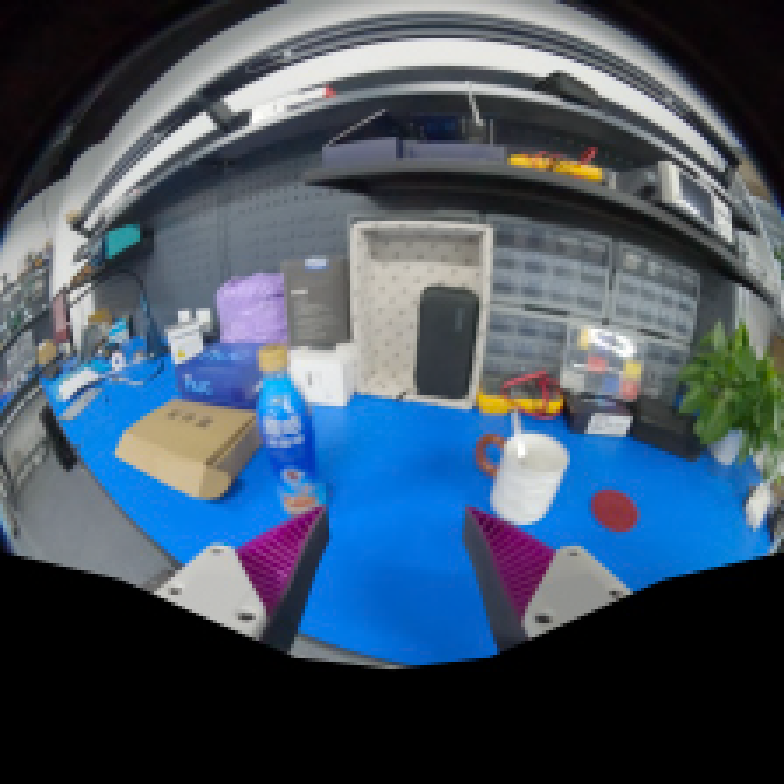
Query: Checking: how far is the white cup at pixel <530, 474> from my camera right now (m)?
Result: approx. 0.300 m
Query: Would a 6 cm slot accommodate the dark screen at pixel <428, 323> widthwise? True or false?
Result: false
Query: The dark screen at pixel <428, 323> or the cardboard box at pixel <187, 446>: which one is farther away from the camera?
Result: the dark screen
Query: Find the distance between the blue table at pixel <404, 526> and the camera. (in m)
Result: approx. 0.351 m
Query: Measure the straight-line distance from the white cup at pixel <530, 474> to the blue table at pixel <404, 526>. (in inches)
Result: approx. 6.5 in
